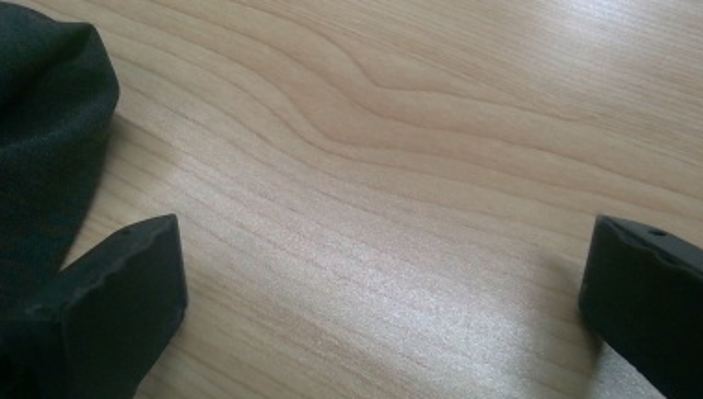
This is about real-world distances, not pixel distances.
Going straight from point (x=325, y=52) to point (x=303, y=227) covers 0.063 m.
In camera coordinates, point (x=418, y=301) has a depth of 0.098 m.
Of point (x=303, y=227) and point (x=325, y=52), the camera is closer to point (x=303, y=227).
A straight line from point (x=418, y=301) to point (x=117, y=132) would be 0.099 m long.
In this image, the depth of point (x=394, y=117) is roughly 0.122 m.
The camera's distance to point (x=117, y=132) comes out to 0.119 m.
